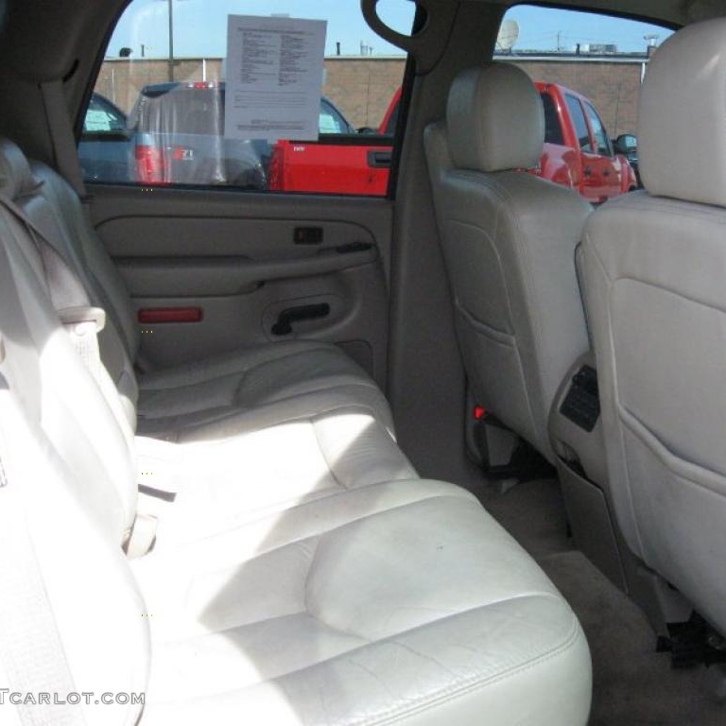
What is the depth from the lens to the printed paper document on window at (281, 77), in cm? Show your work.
Edge pixels: (275, 16), (275, 141)
Actual span across the view: about 32.7 cm
Span in pixels = 141 - 16 = 125 px
Focal length: about 1020 px
Depth = focal length * actual span / span in pixels = 1020 * 32.7 / 125 = 266.8 cm
